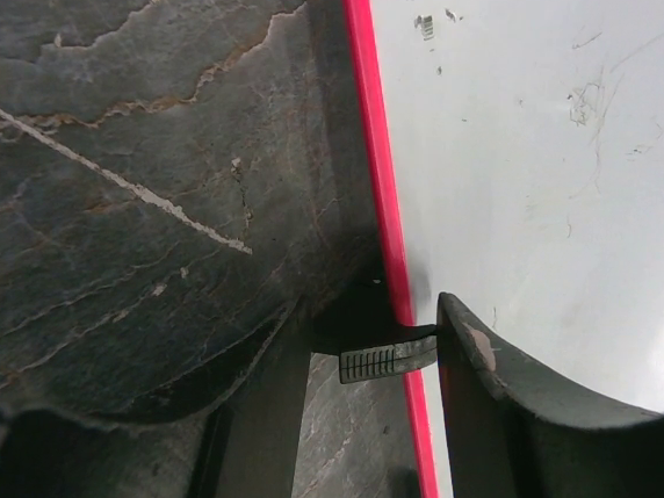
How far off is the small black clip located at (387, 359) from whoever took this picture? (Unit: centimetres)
I'd estimate 14.2 centimetres.
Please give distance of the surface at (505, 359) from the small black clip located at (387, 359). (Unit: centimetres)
About 5.3 centimetres apart.
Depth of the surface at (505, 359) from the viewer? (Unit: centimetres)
I'd estimate 9.3 centimetres.
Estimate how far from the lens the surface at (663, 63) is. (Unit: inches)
Looks like 5.6 inches.
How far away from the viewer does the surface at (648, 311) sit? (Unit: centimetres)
I'd say 18.2 centimetres.
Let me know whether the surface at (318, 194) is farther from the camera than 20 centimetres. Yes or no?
No.
